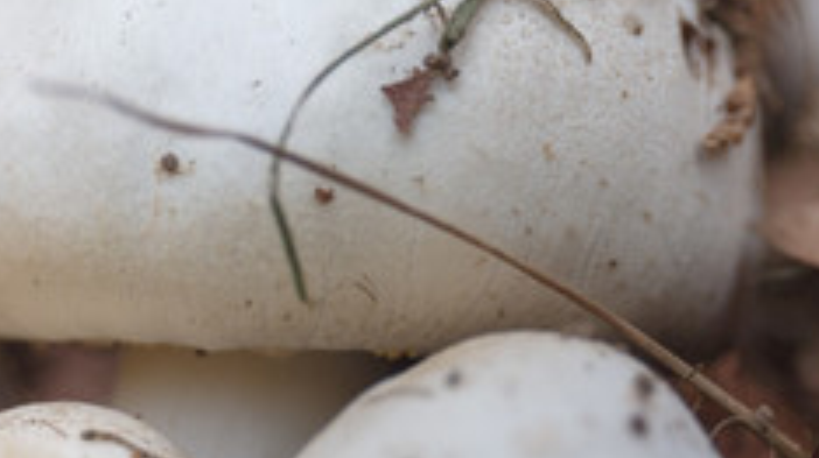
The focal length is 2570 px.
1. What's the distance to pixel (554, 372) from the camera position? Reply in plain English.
It's about 7.9in away.
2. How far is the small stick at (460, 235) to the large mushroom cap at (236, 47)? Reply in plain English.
About 1.0in apart.
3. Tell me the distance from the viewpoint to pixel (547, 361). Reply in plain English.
Around 7.9in.
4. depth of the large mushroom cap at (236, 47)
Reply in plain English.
8.6in from the camera.
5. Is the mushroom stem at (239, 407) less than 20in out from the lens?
yes
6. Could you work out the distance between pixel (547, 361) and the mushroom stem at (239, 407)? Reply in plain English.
Close to 1.9in.
